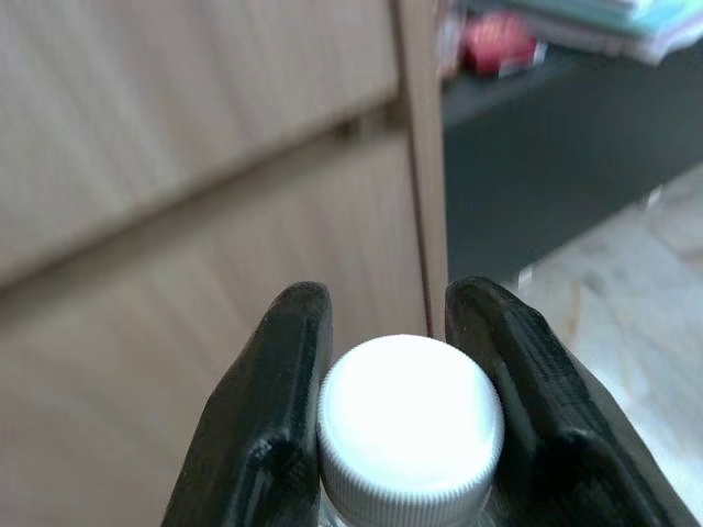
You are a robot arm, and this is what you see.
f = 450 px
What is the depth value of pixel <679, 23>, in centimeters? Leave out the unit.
47.7
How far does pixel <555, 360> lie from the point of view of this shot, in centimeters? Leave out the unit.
6.3
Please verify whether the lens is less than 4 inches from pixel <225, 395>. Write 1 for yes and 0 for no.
1
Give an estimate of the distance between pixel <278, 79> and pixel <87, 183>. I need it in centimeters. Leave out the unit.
7.9
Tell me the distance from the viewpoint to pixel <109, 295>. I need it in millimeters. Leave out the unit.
191
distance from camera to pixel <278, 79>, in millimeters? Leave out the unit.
171
